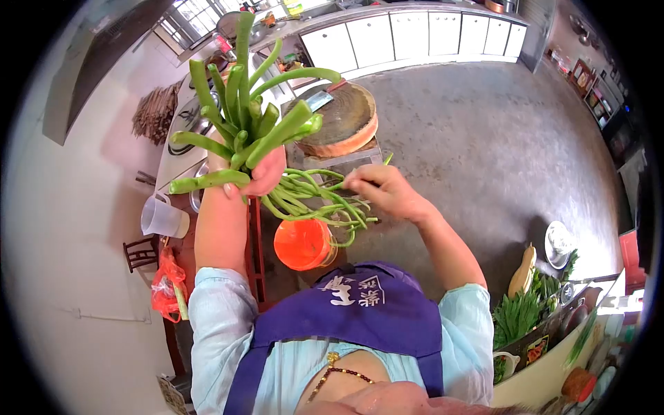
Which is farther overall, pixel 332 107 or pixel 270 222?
pixel 270 222

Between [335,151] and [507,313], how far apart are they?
1.23 m

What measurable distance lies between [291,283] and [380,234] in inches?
28.39

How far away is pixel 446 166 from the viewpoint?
1367mm

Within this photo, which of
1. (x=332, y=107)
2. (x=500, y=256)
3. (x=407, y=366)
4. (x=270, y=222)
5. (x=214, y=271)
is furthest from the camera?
(x=270, y=222)

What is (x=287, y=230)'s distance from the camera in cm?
120.2

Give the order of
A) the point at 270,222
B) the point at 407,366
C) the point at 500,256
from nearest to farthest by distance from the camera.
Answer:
the point at 407,366 → the point at 500,256 → the point at 270,222

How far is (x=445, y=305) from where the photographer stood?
0.32m

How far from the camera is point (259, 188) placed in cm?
18.7

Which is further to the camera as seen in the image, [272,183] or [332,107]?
[332,107]

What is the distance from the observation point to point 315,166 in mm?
883

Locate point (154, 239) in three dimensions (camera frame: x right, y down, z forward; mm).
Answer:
(-1763, 199, 1613)

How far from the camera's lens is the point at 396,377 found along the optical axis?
0.561 ft

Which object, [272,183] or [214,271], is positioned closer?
[272,183]

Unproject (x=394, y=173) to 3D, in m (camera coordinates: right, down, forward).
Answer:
(0.098, -0.070, 0.303)

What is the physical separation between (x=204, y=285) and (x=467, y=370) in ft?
1.13

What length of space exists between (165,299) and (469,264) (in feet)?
4.41

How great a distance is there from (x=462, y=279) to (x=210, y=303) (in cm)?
39.5

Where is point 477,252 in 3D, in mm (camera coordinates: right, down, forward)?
(963, 214, 1123)

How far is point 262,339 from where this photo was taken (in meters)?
0.23

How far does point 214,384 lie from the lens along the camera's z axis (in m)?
0.15

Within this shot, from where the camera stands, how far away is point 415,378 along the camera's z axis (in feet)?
0.54

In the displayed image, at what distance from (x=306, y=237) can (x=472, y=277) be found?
1.04 m
